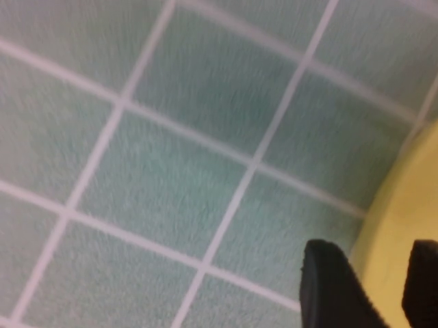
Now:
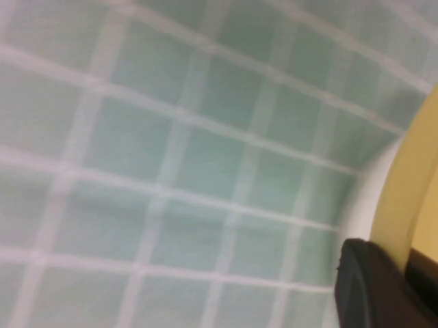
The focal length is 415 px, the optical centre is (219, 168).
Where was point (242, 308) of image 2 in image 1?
out of view
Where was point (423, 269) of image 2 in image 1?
on the gripper
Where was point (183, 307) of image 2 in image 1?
out of view
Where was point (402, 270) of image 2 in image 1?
on the gripper
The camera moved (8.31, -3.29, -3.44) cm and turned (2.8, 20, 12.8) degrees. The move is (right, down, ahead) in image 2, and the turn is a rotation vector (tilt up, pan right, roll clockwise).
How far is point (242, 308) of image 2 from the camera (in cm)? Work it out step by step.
Same point in image 1: out of view, so can't triangulate
Depth by eye ≈ 23.5 cm
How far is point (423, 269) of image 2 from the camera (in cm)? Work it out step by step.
Same point in image 1: it moves with the camera, so can't triangulate
Depth by eye ≈ 9.5 cm
